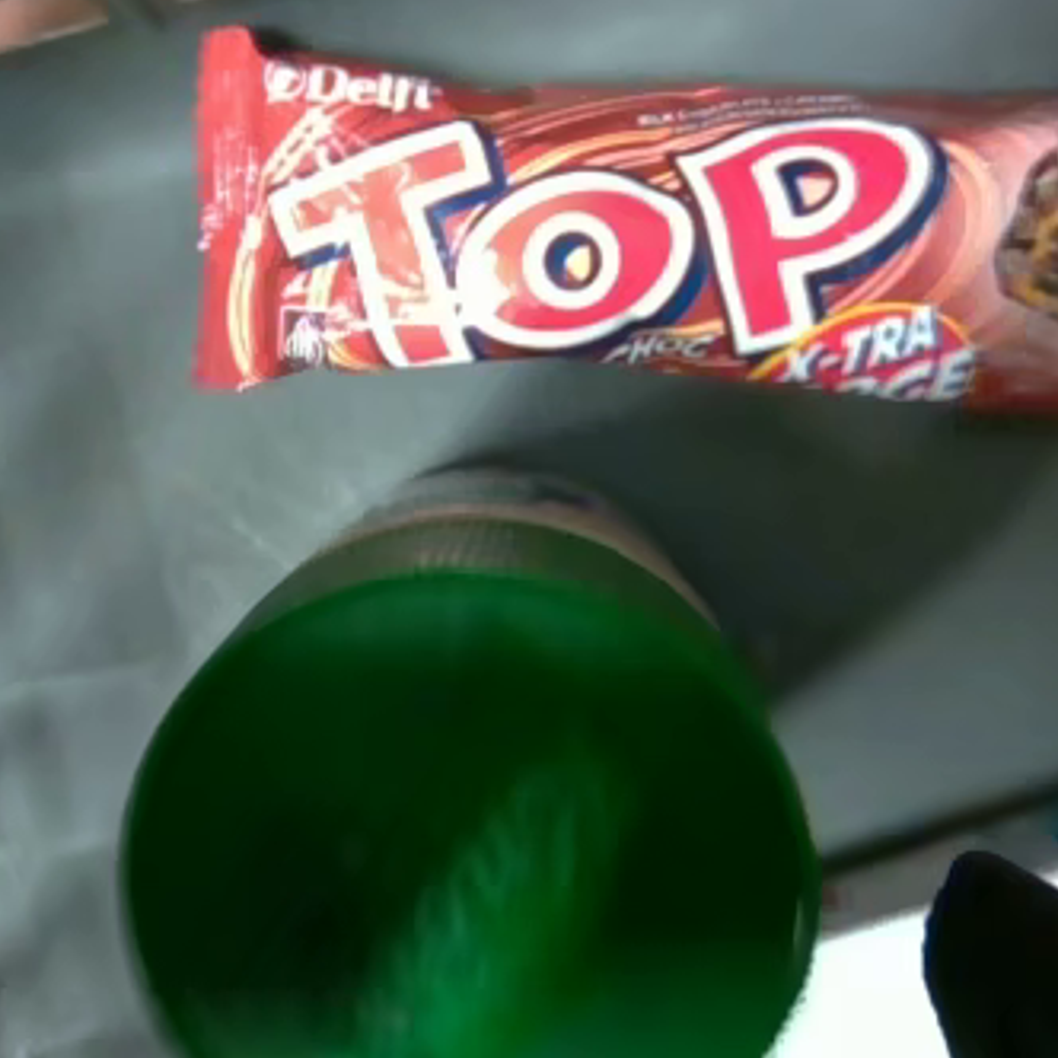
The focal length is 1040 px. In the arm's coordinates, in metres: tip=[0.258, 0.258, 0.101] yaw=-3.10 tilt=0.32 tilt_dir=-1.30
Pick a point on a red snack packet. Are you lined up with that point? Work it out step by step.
Red snack packet: pixel (1005, 253)
Going straight down, the gripper lands at: (411, 909)
Offset right in the picture ≈ 0.078 m
Offset up in the picture ≈ 0.067 m
Picture right, in the arm's axes = (cos(yaw), sin(yaw)) = (cos(-3.10), sin(-3.10)) = (-0.999, -0.042)
Picture up, in the arm's axes = (-sin(yaw), cos(yaw)) = (0.042, -0.999)
Move = offset right × picture right + offset up × picture up = 0.078 × (-0.999, -0.042) + 0.067 × (0.042, -0.999) = (-0.075, -0.070) m
Target = tip + move = (0.258, 0.258) + (-0.075, -0.070) = (0.183, 0.188) m
Length of the move = √((-0.075)² + (-0.070)²) = 0.103 m
Lined up (within 0.02 m)? 0.103 ≥ 0.02, so no
